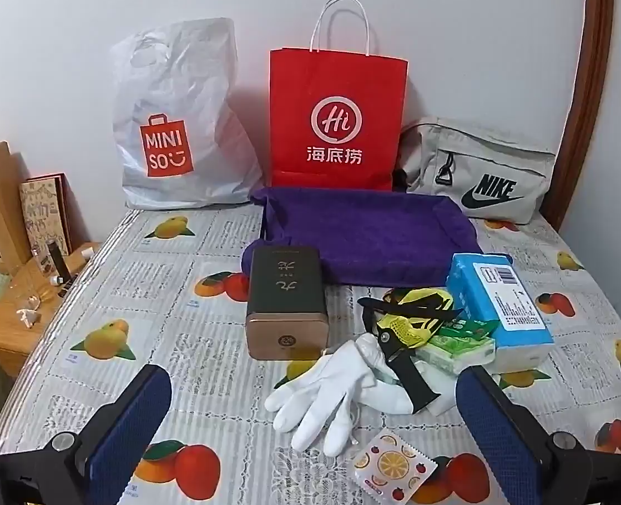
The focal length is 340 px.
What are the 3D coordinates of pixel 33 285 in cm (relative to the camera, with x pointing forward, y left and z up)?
(62.9, 67.9, -7.0)

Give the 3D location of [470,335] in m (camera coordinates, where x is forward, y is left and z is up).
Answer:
(0.298, -0.155, -0.079)

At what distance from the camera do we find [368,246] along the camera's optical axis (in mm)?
516

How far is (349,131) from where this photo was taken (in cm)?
56.0

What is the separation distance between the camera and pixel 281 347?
335 millimetres

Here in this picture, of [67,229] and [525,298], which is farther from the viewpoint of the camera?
[67,229]

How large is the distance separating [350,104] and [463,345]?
42.2 cm

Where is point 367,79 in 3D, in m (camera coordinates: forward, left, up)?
(0.507, -0.092, 0.287)

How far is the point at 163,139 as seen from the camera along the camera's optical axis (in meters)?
0.476

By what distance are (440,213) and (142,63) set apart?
554 mm

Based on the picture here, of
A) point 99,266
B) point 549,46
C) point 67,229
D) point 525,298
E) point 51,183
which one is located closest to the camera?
point 525,298

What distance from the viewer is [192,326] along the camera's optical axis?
376 millimetres

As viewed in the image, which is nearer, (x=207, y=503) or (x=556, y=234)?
(x=207, y=503)

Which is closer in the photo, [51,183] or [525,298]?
[525,298]

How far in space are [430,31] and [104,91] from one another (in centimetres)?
70.0

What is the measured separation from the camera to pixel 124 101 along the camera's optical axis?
0.458m

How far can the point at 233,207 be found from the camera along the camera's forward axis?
0.595 metres

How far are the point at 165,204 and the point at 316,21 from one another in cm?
44.9

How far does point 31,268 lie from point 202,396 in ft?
2.454

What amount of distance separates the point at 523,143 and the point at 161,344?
733 mm

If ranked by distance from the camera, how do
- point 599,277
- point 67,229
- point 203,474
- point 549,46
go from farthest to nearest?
1. point 67,229
2. point 599,277
3. point 549,46
4. point 203,474

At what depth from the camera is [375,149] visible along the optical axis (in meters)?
0.578

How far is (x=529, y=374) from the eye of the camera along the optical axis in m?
0.334
